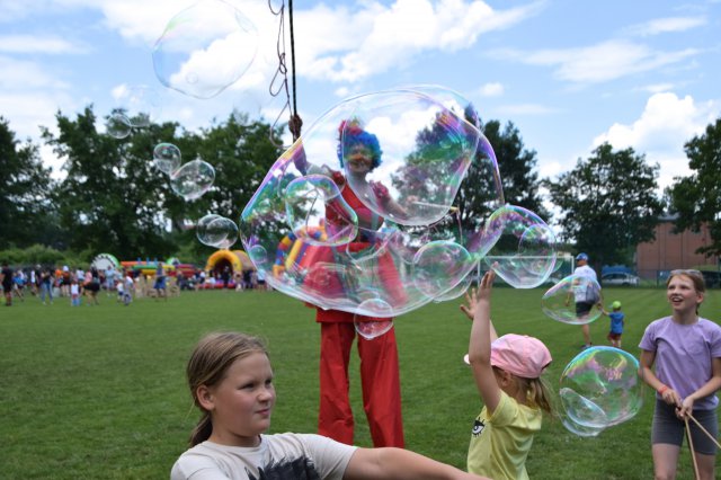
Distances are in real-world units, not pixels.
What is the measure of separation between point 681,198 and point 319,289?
4885 centimetres

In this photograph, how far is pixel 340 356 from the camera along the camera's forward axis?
4.33 meters

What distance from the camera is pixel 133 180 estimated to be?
48906 mm

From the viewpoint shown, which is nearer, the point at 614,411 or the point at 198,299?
the point at 614,411

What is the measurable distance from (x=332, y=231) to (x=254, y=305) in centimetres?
2113

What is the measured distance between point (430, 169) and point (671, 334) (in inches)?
74.9

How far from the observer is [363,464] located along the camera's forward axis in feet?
6.09

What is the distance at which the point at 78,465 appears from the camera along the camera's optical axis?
5078mm

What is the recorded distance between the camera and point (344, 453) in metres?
1.91

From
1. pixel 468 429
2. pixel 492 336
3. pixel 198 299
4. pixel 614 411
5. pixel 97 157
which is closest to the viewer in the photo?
pixel 492 336

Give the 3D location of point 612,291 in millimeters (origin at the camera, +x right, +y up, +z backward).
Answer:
(15980, -3253, -41094)

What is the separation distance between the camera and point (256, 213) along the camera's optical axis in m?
4.47

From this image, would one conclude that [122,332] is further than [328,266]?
Yes

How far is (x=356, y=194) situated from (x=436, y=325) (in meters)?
12.9

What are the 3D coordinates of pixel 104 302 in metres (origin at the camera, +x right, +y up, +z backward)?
(-11.20, -2.73, -28.30)

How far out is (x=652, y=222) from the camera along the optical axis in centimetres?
5988

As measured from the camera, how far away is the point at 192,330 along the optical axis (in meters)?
15.4

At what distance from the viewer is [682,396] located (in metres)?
4.06

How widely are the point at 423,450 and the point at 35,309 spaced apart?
21.6 m

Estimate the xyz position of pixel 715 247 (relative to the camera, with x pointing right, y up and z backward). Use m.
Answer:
(24.79, -0.51, -45.16)

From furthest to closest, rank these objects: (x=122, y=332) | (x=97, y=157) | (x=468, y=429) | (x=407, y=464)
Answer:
1. (x=97, y=157)
2. (x=122, y=332)
3. (x=468, y=429)
4. (x=407, y=464)

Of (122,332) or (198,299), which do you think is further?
(198,299)

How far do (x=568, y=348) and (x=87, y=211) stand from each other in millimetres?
43857
